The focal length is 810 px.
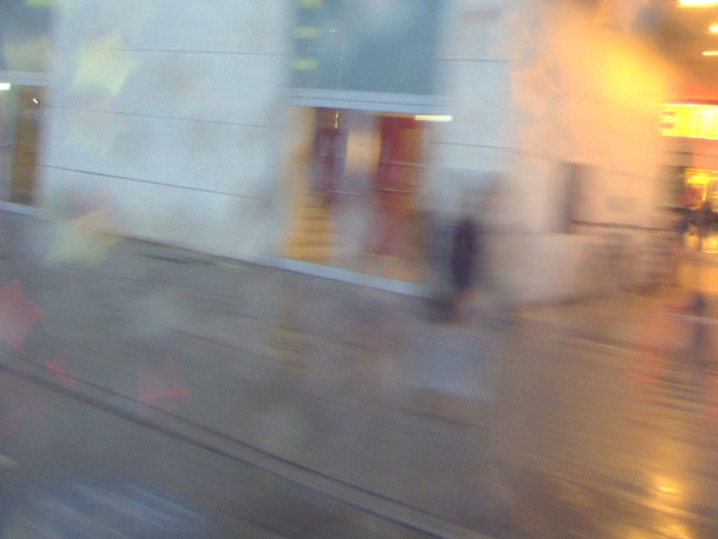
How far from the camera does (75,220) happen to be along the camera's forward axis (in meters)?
13.2

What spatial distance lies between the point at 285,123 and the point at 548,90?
3.45 m

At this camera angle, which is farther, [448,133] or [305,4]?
[305,4]

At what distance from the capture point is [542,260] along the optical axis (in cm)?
970

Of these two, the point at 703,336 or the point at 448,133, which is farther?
the point at 448,133

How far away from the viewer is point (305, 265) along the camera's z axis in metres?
10.5

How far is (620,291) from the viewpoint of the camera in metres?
11.3

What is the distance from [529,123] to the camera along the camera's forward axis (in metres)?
8.91

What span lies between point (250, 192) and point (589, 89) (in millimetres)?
4653

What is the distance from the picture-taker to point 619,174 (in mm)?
11443

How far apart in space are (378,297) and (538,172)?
2.36 metres

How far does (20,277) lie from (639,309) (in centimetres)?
753

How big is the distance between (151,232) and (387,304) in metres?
4.46

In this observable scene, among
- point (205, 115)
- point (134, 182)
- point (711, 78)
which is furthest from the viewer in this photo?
point (711, 78)

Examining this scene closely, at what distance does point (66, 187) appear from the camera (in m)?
13.3

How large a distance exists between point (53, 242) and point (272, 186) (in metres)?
4.64

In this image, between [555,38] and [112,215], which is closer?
[555,38]

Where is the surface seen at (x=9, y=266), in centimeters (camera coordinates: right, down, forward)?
(-403, -6, 1020)

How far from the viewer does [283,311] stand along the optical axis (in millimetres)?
8277

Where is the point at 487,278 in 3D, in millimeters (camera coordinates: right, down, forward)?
(855, 60, 5265)

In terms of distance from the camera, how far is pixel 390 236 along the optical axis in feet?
30.5

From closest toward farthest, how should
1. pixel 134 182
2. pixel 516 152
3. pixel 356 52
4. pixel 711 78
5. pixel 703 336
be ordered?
pixel 703 336
pixel 516 152
pixel 356 52
pixel 134 182
pixel 711 78

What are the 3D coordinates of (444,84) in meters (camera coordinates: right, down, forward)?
(0.97, -2.00, 8.95)
